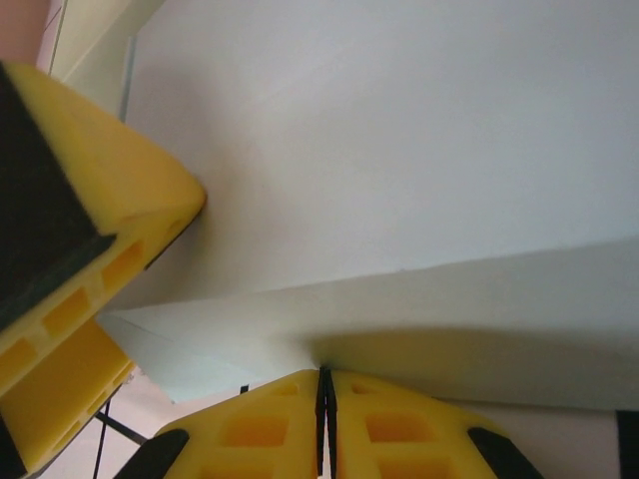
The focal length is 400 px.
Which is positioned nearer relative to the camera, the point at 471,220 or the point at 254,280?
the point at 471,220

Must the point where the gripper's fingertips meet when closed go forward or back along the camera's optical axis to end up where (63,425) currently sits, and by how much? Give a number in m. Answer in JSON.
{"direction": "forward", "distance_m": 0.023}

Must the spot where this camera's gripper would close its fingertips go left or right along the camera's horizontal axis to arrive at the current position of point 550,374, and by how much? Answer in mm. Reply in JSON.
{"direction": "right", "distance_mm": 37}

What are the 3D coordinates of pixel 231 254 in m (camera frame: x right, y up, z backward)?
(-0.019, -0.002, -0.086)

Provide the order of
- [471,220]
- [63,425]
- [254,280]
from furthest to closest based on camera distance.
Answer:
[63,425]
[254,280]
[471,220]

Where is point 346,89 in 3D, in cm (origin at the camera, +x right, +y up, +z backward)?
(0.5, 2.9, -7.5)

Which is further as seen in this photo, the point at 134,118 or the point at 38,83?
the point at 134,118

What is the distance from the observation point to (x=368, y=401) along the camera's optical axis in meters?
0.072

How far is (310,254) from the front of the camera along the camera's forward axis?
73 millimetres

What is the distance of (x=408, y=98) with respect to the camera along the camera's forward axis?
2.60 inches

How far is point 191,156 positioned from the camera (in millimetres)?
104

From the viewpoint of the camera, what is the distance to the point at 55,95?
62mm

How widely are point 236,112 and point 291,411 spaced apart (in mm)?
69

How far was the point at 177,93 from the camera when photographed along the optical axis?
11.6 centimetres

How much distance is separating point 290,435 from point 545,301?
0.142 ft

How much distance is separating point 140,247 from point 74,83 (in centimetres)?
18.5

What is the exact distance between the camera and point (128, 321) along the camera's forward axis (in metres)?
0.111

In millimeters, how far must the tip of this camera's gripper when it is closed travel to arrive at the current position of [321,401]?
16

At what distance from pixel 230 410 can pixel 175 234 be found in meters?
0.040

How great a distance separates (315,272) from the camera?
0.071 meters

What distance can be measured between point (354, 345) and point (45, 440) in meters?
0.100

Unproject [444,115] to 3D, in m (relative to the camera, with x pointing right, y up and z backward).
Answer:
(0.020, 0.020, -0.062)

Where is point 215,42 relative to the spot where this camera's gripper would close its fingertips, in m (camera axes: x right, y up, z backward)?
(-0.031, 0.090, -0.015)

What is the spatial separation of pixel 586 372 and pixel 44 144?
9.1cm

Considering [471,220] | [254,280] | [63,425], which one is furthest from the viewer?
[63,425]

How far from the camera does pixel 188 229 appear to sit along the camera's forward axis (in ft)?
0.324
